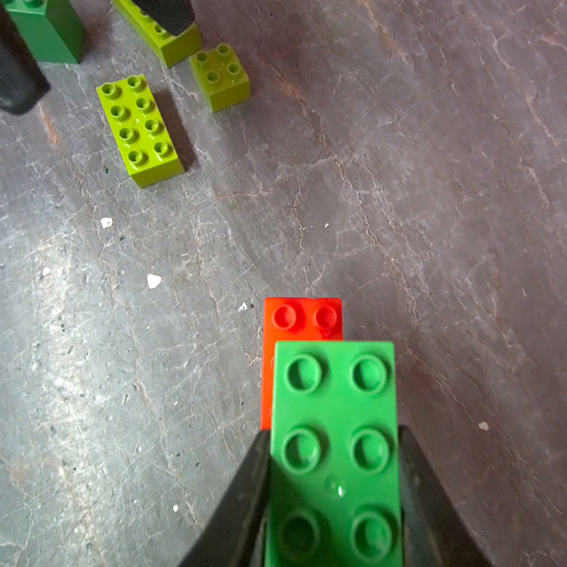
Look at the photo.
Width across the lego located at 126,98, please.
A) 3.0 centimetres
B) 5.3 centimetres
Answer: A) 3.0 centimetres
